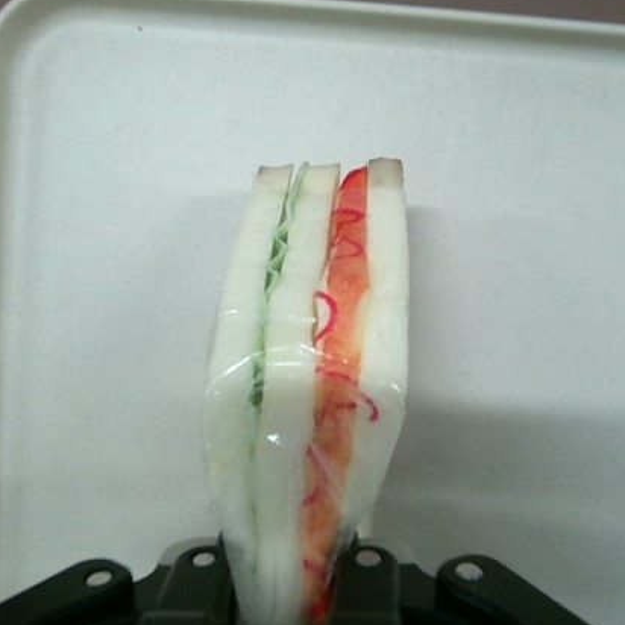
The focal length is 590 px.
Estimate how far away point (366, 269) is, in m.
0.15
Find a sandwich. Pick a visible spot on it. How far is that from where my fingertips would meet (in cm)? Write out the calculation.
Where the fingertips would meet: pixel (297, 513), depth ≈ 16.3 cm
Sandwich: pixel (307, 393), depth ≈ 12.5 cm
Forward = object depth - fingertip depth = 12.5 - 16.3 = -3.8 cm
Right of the fingertips ≈ 0.5 cm
Down from the fingertips ≈ -3.8 cm
Straight-line distance = sqrt(forward^2 + right^2 + down^2) = sqrt((-3.8)^2 + 0.5^2 + (-3.8)^2) = 5.4 cm
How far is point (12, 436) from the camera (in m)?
0.23
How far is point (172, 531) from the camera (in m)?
0.23
